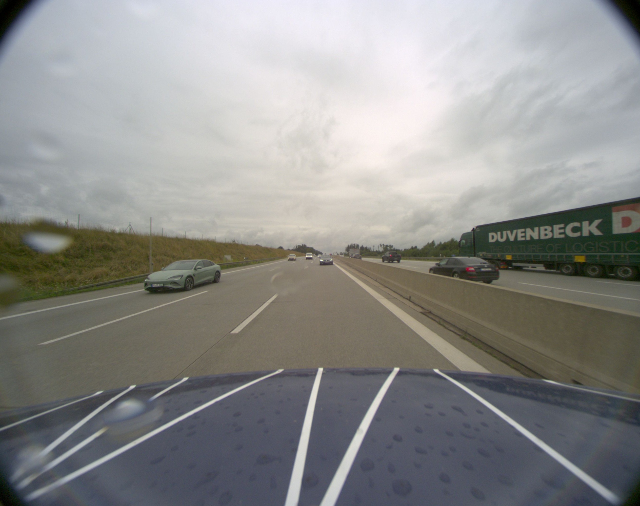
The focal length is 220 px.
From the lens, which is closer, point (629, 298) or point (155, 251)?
point (629, 298)

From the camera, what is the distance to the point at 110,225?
22.0 metres

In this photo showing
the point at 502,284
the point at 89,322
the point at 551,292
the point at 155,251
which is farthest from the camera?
the point at 155,251

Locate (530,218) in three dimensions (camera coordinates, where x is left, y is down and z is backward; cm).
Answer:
(-1491, -261, -1605)

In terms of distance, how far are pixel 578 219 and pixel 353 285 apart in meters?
14.1

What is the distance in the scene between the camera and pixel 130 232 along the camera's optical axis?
79.3 feet

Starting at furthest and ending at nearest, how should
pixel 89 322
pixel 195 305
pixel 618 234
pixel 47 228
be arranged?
pixel 47 228
pixel 618 234
pixel 195 305
pixel 89 322

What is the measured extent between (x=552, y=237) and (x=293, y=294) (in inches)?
681

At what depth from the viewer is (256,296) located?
361 inches

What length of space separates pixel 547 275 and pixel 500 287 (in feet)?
5.12

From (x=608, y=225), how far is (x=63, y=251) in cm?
3366

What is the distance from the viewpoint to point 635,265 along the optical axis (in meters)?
10.8

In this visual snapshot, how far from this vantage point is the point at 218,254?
125ft

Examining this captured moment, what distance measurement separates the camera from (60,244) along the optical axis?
16.2m

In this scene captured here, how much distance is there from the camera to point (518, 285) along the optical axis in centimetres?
842

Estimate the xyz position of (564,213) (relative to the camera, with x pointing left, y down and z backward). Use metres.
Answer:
(-14.92, -2.60, -13.78)

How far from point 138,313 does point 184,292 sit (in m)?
4.01

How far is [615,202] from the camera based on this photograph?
455 inches

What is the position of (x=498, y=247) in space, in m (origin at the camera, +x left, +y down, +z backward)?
(-15.09, -0.71, -19.09)

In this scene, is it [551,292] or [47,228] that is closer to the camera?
[551,292]

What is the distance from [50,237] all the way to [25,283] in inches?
218

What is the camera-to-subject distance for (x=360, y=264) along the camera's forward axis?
20202 mm

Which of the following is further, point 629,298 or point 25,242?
point 25,242
